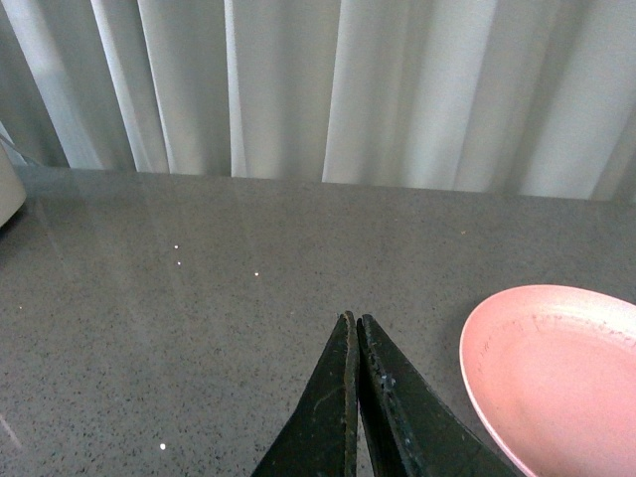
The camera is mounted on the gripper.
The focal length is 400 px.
Query: How much extra distance from the camera does the spot at pixel x=464, y=133 have compared with the spot at pixel x=191, y=317 (cm)? A rough figure will do. Just the number.
Result: 17
